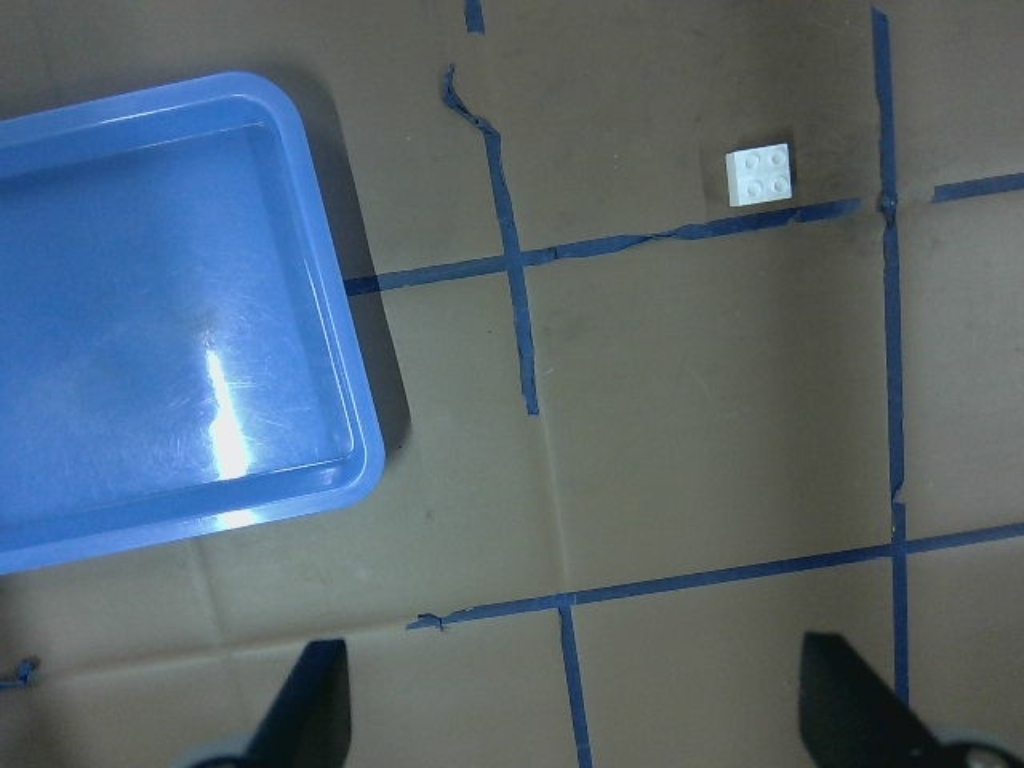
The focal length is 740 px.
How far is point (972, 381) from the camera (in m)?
0.492
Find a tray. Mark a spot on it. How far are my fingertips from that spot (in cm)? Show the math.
Where the fingertips would meet: at (571, 657), depth ≈ 16.0 cm
Tray: at (160, 320), depth ≈ 47.1 cm
Forward = object depth - fingertip depth = 47.1 - 16.0 = 31.1 cm
Right of the fingertips ≈ -24.1 cm
Down from the fingertips ≈ -9.7 cm
Straight-line distance = √(forward² + right² + down²) = √(31.1² + (-24.1)² + (-9.7)²) = 40.5 cm
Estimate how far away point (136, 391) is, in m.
0.481
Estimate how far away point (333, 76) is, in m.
0.438
